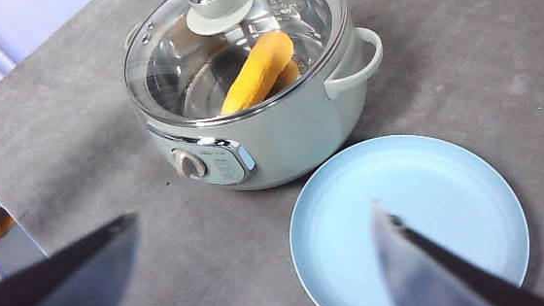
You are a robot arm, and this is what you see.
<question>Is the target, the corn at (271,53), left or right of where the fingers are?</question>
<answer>Right.</answer>
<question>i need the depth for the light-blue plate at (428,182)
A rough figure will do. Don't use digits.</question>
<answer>Forty-two centimetres.</answer>
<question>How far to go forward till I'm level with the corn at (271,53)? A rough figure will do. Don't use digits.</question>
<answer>Thirty-seven centimetres.</answer>
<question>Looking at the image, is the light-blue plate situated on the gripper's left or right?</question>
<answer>Right.</answer>
